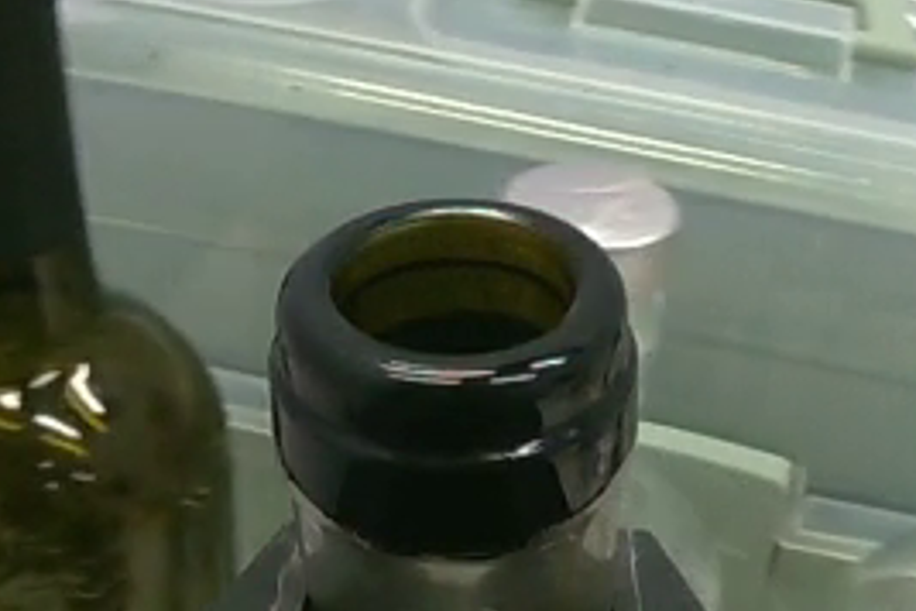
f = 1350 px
Does a 6.1 cm opening suffice to grasp the black cap @ (464,372) across its width? Answer yes or no.
yes
depth of the olive-green wine bottle @ (36,471)
Measure in cm.
23.9 cm
What depth would a depth sensor at the camera report for the black cap @ (464,372), in cm?
9.6 cm
